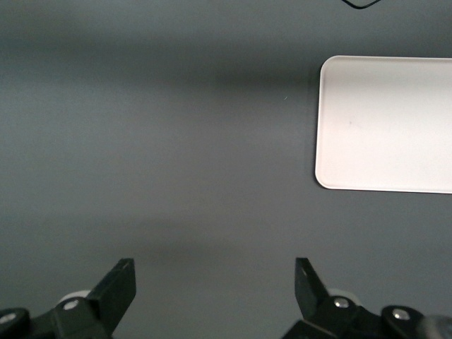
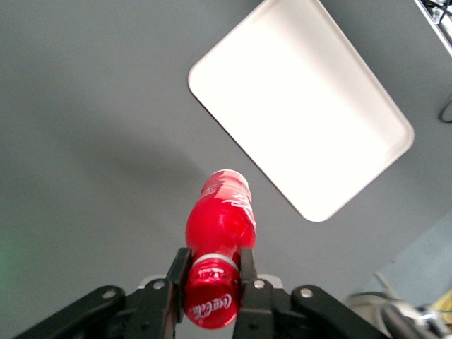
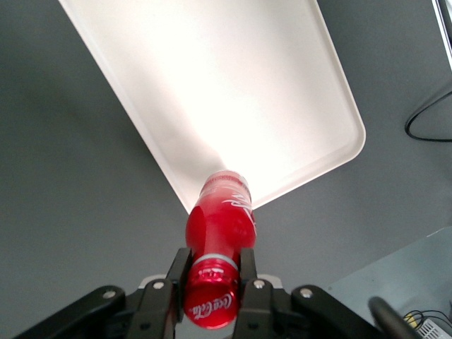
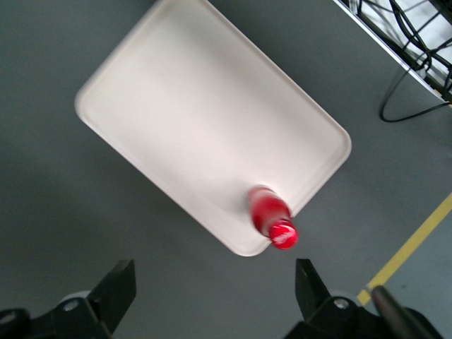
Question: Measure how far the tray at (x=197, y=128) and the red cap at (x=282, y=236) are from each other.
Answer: 0.218 m

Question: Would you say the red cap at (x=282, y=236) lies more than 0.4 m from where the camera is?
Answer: no

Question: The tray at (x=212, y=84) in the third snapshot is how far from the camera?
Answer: 0.343 m

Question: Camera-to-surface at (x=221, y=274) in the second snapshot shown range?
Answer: 0.124 m

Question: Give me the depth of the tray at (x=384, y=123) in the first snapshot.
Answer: 0.550 m

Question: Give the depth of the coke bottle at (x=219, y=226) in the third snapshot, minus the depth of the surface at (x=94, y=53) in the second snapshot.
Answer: -0.295 m

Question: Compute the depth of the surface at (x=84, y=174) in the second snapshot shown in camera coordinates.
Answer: 0.492 m

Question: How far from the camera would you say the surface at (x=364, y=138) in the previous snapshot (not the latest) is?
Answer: 0.377 m

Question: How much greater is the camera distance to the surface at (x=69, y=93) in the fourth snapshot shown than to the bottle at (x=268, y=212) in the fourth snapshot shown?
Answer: 0.082 m

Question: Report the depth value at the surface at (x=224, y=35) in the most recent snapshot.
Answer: 0.418 m

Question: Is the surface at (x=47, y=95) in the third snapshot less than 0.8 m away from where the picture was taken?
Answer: yes

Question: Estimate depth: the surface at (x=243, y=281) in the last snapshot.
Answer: 0.456 m

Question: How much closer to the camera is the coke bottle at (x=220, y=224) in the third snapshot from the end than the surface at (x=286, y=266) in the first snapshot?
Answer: 0.417 m

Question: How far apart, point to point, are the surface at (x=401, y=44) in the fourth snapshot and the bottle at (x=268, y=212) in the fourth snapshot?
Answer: 0.367 m

